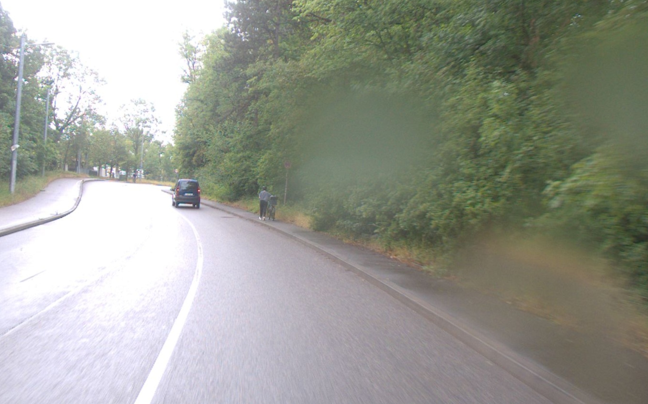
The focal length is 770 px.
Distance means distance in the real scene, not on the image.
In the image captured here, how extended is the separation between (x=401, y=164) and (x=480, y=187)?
3.58 metres

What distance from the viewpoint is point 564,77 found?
11503mm

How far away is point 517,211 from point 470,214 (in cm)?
96

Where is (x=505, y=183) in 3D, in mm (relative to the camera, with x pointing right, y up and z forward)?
(2990, 294, 12914)

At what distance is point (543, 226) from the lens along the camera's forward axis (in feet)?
40.7

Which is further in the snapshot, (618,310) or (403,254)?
(403,254)

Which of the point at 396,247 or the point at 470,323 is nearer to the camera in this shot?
the point at 470,323

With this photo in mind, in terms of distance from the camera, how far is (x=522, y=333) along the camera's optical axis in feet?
26.8

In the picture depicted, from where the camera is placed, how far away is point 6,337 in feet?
26.7

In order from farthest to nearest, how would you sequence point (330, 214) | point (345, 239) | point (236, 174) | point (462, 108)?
point (236, 174), point (330, 214), point (345, 239), point (462, 108)

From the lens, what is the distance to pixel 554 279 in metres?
10.4

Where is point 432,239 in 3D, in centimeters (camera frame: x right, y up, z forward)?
(262, -87, 1896)

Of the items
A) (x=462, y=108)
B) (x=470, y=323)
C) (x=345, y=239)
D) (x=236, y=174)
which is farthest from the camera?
(x=236, y=174)

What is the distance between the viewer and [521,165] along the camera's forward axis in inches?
468

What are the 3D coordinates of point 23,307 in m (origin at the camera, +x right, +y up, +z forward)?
(-4.11, -1.37, 10.37)

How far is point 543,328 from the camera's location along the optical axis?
332 inches

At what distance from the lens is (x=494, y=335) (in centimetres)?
802

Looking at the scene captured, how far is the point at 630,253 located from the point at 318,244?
12.2 m

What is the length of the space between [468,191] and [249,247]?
9739 millimetres

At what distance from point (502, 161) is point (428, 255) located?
3900 millimetres

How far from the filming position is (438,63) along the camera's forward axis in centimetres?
1659

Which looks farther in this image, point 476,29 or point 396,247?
point 396,247

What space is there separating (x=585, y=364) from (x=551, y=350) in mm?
625
